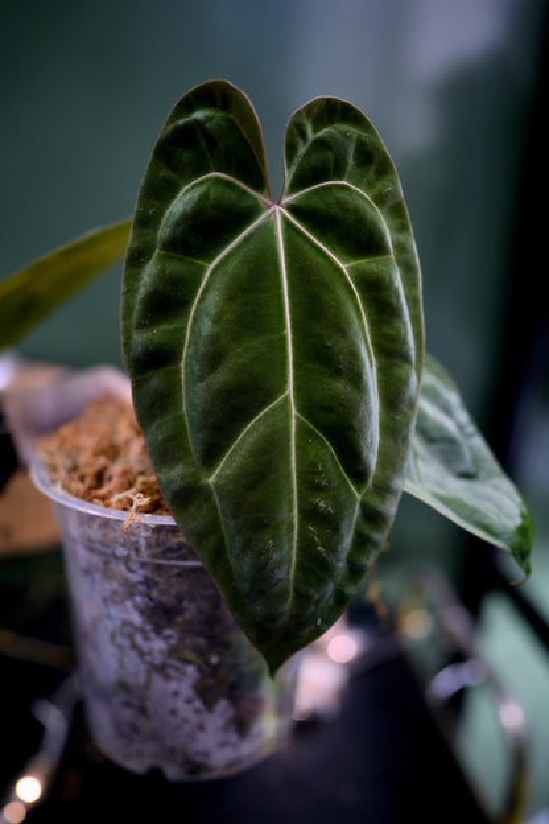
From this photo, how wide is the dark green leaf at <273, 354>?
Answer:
8.5 centimetres.
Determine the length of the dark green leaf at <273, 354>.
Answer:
16.6 centimetres.
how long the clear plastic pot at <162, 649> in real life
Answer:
13.0 centimetres.
